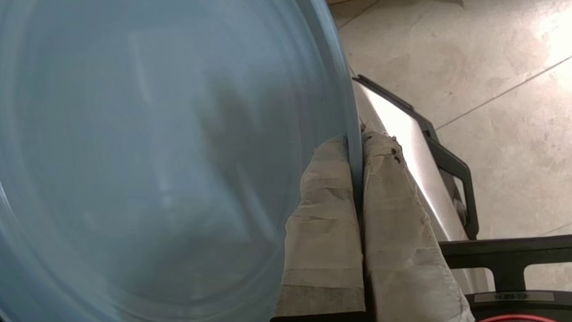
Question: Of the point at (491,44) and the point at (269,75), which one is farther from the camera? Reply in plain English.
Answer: It would be the point at (491,44).

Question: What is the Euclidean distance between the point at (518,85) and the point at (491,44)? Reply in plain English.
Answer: approx 0.106 metres

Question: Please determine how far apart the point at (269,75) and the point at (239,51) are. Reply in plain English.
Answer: About 0.015 metres apart.

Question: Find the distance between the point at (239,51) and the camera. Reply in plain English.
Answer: It's 0.161 metres away.

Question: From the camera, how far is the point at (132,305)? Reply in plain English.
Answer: 0.204 metres, roughly.

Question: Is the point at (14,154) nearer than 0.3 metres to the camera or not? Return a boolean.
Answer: True

